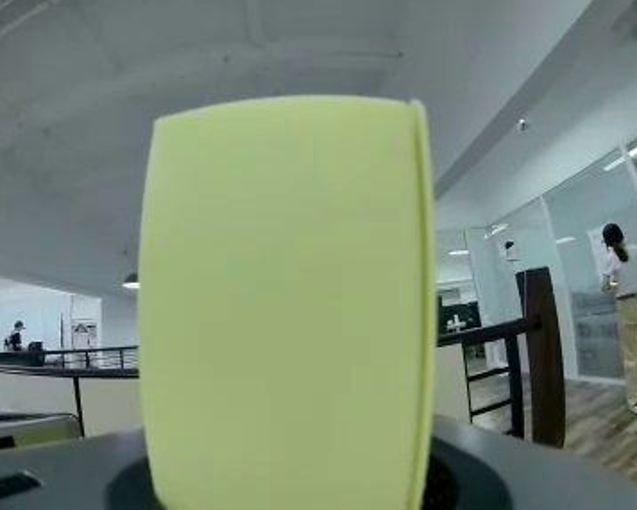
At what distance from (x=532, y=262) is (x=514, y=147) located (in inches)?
59.16

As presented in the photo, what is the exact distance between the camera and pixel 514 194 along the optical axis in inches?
123.01

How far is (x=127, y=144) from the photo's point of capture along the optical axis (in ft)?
9.278

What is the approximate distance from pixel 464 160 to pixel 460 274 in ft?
9.319

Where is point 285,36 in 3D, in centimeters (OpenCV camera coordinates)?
(-27.8, -189.6, 200.8)

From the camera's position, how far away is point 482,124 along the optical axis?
1.377 meters

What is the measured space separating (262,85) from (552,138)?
10.321 feet

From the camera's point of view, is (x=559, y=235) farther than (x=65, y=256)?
No

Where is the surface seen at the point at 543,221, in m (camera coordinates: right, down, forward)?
(2.797, -0.467, 2.825)

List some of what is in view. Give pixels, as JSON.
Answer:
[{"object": "folder", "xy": [287, 357]}]

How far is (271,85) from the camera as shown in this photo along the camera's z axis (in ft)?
8.232

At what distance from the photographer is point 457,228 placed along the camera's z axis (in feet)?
13.020

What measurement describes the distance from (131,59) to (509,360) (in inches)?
139.73

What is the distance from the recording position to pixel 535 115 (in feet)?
7.884

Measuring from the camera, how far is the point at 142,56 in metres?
1.850

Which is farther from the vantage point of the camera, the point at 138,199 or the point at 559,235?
the point at 138,199

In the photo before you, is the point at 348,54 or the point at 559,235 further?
the point at 559,235

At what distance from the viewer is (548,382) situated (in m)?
1.150
